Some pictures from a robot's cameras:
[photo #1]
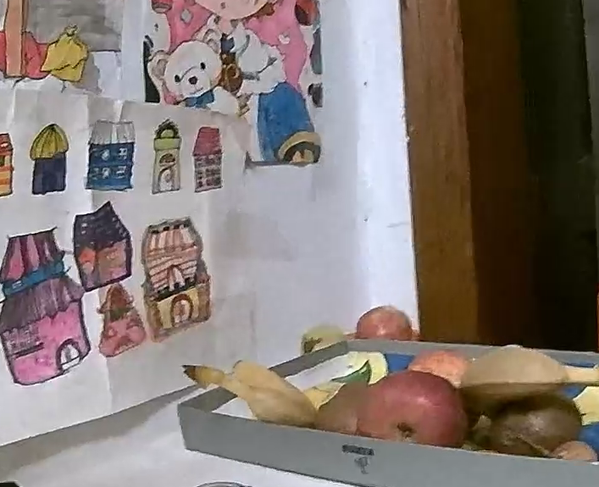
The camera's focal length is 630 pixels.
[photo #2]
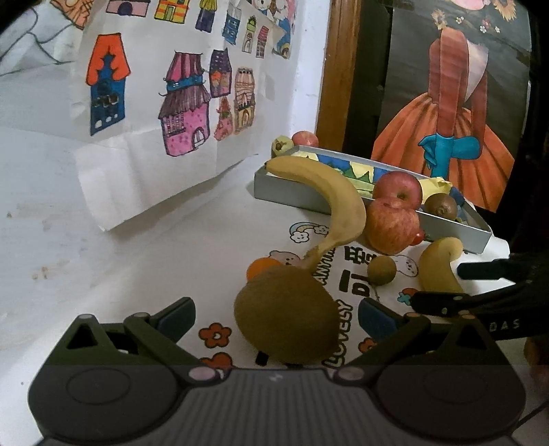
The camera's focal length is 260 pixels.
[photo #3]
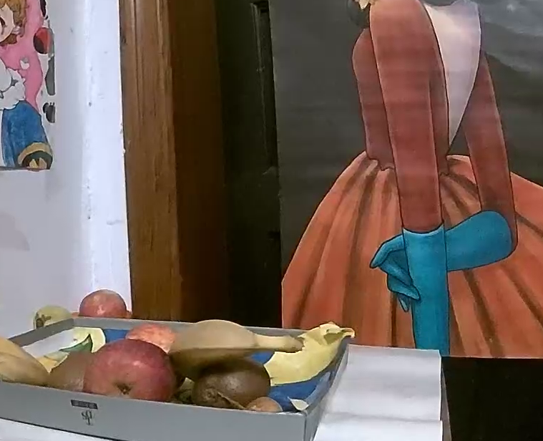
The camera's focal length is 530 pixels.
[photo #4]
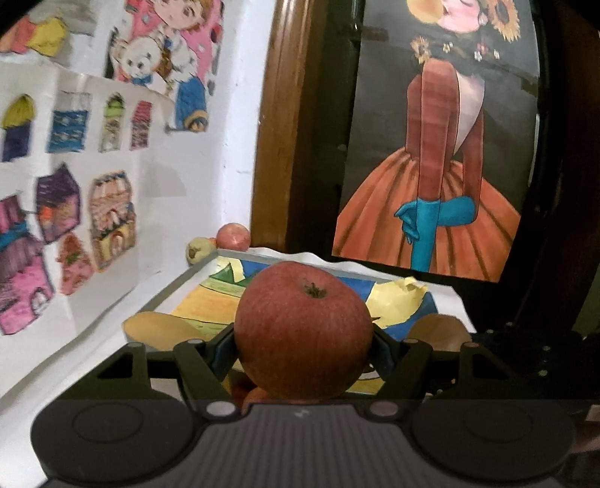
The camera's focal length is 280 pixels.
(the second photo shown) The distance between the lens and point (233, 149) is 13.7in.
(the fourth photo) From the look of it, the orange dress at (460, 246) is 29.4in from the camera.
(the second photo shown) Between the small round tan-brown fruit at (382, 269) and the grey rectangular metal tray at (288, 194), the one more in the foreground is the small round tan-brown fruit.
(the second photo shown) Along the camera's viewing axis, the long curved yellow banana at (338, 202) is 10.2in out.
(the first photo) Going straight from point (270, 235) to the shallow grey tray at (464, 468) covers 15.4in.
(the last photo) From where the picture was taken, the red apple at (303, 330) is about 4.2in away.
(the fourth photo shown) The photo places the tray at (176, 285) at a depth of 13.8in.
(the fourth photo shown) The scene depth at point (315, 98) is 24.0in.
